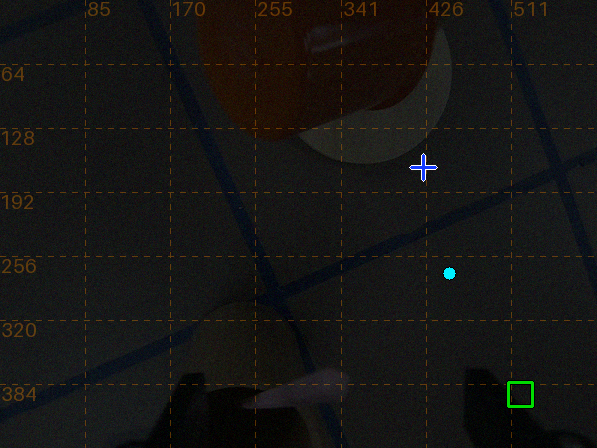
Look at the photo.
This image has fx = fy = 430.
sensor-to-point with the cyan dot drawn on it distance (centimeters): 33
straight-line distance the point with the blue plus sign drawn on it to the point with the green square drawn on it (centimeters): 20
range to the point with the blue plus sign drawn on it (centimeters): 32
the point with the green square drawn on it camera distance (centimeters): 35
